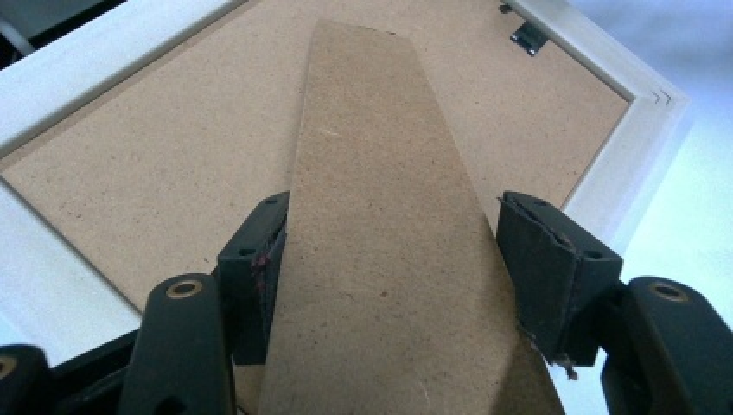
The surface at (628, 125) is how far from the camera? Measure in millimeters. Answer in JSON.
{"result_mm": 199}

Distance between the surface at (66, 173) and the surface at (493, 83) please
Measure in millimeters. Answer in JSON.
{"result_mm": 202}

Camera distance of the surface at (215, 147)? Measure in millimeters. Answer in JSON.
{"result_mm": 158}

